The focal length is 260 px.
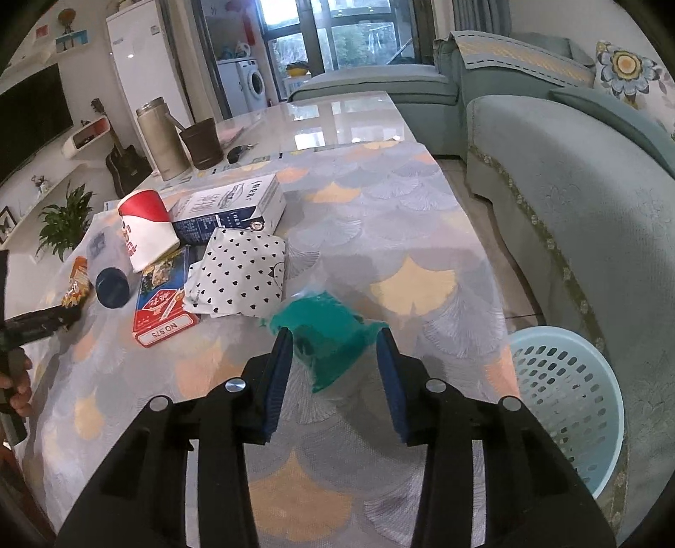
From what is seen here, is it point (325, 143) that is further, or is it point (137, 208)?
point (325, 143)

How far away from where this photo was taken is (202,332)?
0.165m

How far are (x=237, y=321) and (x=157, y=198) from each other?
0.153 m

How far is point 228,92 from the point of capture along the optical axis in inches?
81.26

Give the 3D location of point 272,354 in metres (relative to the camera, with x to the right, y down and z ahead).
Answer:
(-0.025, 0.031, 0.094)

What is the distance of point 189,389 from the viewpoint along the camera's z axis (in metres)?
0.135

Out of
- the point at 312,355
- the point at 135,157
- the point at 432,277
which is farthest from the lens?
the point at 135,157

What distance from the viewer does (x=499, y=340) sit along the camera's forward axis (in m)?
0.127

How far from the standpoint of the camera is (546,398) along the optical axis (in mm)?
283

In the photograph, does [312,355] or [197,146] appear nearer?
[312,355]

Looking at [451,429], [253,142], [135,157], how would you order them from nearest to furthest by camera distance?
[451,429] → [253,142] → [135,157]

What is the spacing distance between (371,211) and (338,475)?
0.200 metres

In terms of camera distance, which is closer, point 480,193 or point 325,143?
point 325,143

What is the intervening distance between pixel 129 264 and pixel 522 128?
78.7 cm

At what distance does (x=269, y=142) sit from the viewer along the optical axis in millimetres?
452

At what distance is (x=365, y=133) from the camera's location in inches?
15.58

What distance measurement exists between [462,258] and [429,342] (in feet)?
0.234

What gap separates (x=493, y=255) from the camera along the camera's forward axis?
65.5 centimetres

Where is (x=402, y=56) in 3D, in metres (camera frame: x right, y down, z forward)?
(0.561, -1.872, 1.624)

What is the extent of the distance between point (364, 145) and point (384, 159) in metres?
0.069

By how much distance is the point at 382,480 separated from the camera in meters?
0.090

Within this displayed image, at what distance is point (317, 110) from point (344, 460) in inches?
29.35

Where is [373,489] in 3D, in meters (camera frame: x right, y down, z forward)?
(0.016, 0.097, 0.088)
